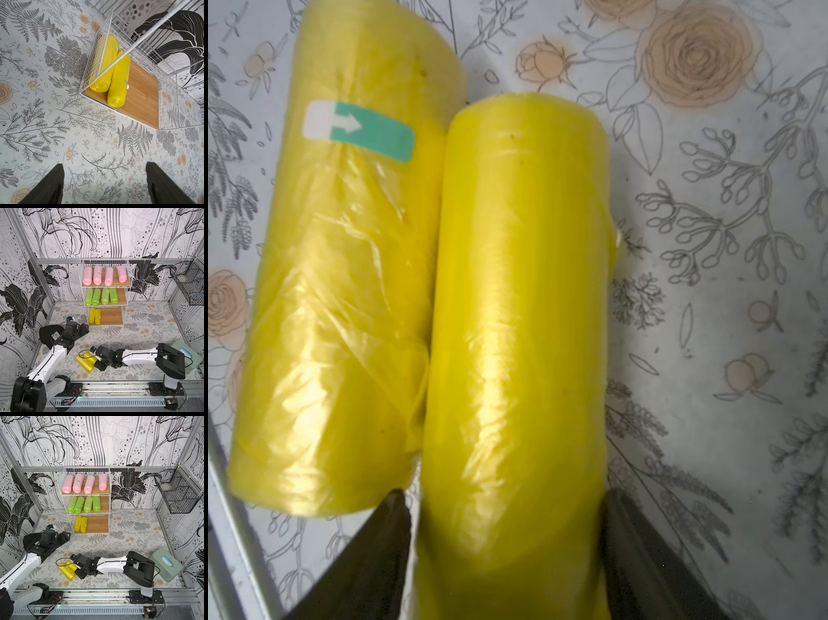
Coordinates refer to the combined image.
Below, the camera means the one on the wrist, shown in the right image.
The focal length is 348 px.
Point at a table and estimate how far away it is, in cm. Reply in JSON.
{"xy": [820, 160], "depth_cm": 11.5}
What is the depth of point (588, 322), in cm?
8.6
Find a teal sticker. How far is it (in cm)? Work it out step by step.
Pixel: (363, 132)
Edges: (355, 146), (366, 108)
Size in pixels = √((366 − 355)² + (146 − 108)²) = 40 px
Real size ≈ 1.0 cm
Distance = focal length × real size / size in pixels = 348 × 1.0 / 40 = 8.7 cm
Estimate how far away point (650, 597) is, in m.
0.065
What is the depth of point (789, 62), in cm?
12.0
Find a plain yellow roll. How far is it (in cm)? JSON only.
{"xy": [518, 321], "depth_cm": 8.1}
